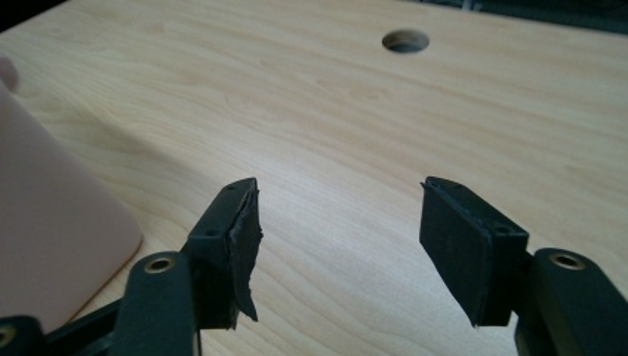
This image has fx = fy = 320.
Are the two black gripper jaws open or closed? The gripper jaws are open, with a gap between them.
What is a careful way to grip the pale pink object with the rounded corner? Gently, by its edge
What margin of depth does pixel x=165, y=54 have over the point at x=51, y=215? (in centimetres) 22.5
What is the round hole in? The round hole is in the wooden tabletop.
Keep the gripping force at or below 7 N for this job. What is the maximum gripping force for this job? 7 N
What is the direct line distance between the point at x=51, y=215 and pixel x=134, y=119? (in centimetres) 17.7
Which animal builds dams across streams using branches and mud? The beaver
